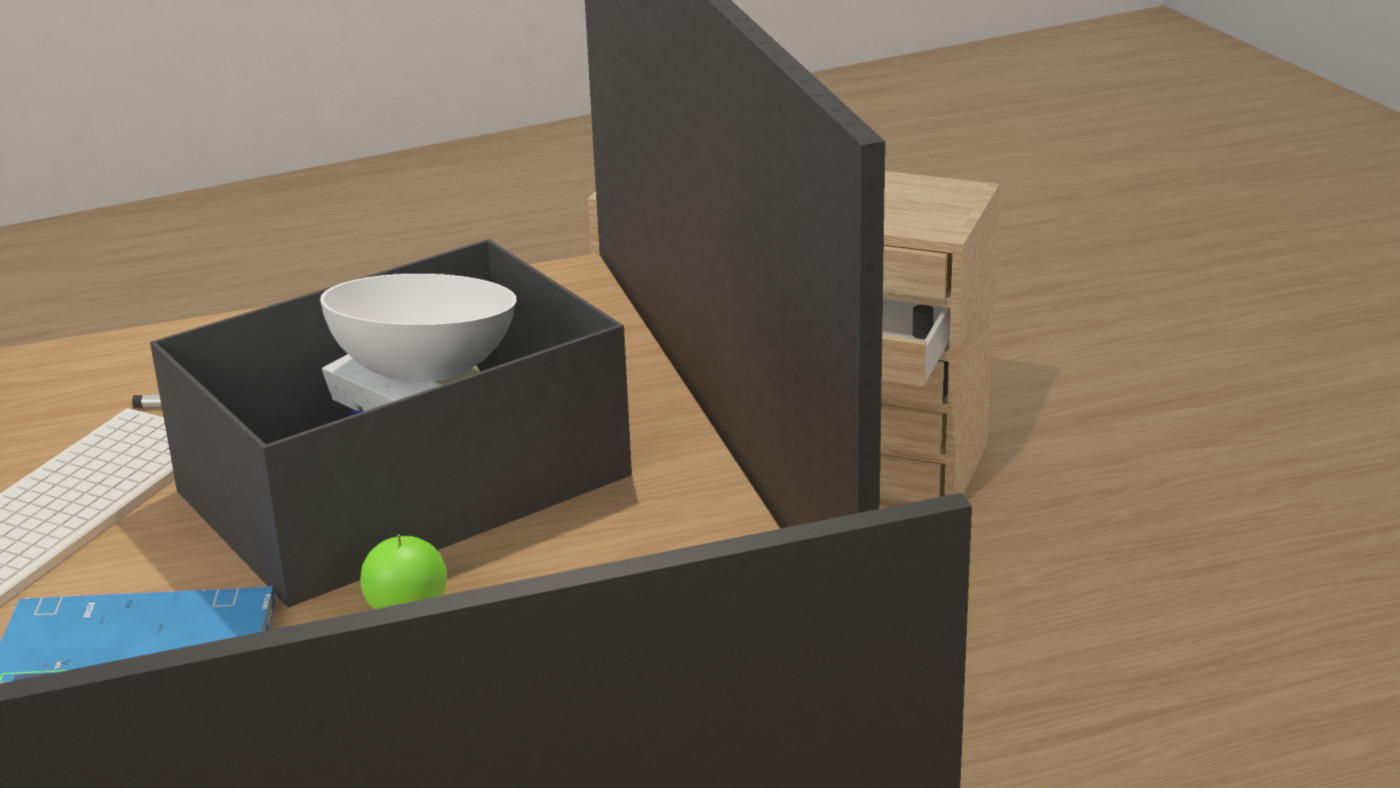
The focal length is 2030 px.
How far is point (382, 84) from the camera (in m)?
5.02
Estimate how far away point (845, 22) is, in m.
5.51
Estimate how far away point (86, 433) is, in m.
2.16
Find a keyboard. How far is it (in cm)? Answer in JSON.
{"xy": [79, 496], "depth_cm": 201.5}
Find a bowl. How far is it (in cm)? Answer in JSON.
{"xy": [418, 305], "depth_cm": 206.2}
